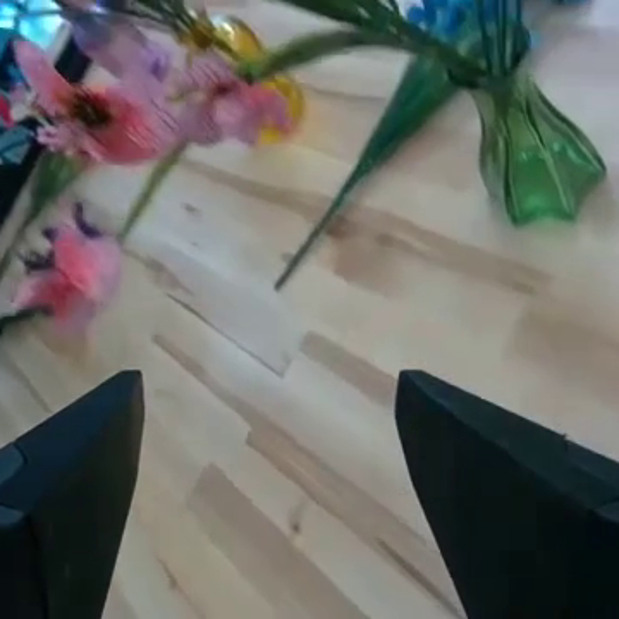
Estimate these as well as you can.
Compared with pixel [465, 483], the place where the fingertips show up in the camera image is higher.
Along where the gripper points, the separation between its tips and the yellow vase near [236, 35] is 38.4 cm.
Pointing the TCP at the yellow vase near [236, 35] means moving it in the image up.
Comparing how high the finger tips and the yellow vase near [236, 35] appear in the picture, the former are lower.
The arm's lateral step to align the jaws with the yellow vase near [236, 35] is 0.7 cm left.
